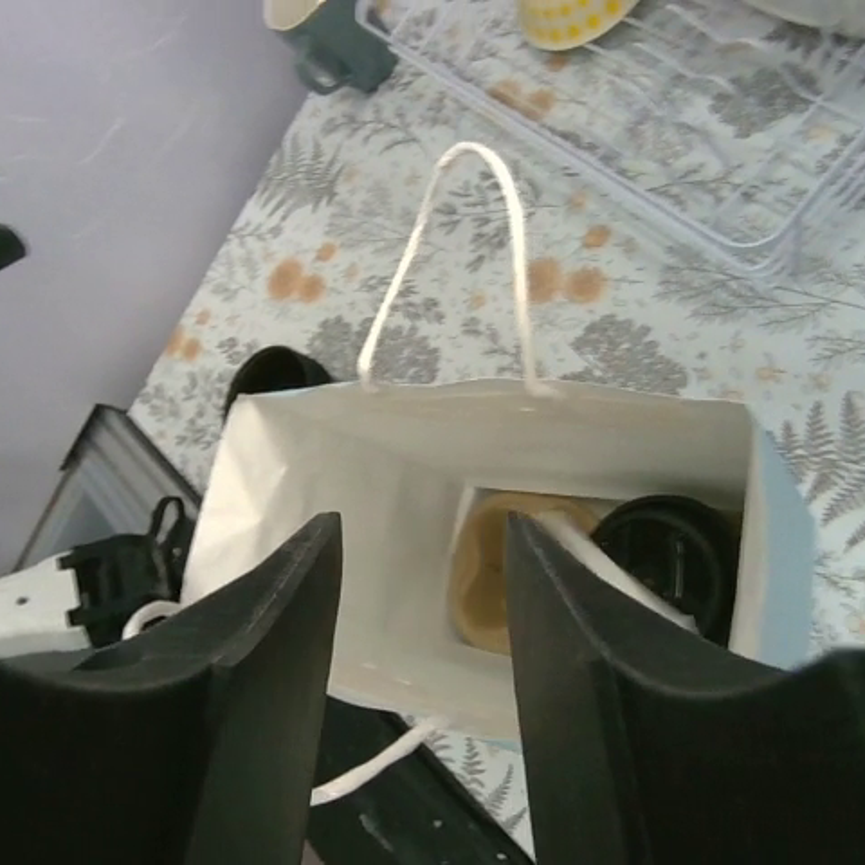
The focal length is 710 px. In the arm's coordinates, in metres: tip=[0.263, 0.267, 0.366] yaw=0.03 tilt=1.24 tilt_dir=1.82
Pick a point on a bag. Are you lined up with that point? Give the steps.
Bag: pixel (397, 458)
Going straight down, the gripper lands at: (681, 602)
Offset right in the image ≈ -0.143 m
Offset up in the image ≈ 0.083 m
Image right, in the arm's axes = (cos(yaw), sin(yaw)) = (cos(0.03), sin(0.03)) = (1.000, 0.030)
Image up, in the arm's axes = (-sin(yaw), cos(yaw)) = (-0.030, 1.000)
Move = offset right × image right + offset up × image up = -0.143 × (1.000, 0.030) + 0.083 × (-0.030, 1.000) = (-0.145, 0.079) m
New position = tip + move = (0.263, 0.267) + (-0.145, 0.079) = (0.118, 0.346) m
Length of the move = √((-0.145)² + 0.079²) = 0.165 m
Lined up (within 0.02 m)? 0.165 ≥ 0.02, so no
